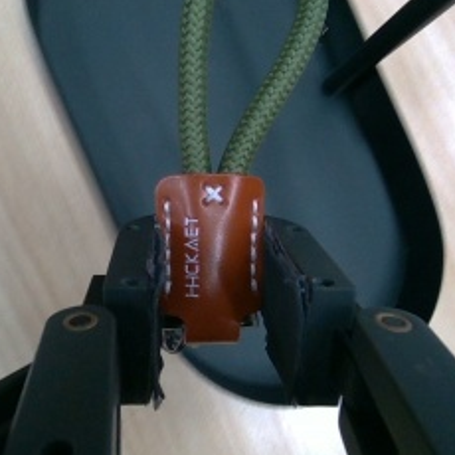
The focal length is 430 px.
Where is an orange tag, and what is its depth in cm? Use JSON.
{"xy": [210, 204], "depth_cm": 9.0}
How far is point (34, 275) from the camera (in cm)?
23.1
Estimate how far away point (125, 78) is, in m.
0.24
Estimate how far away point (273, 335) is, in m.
0.09
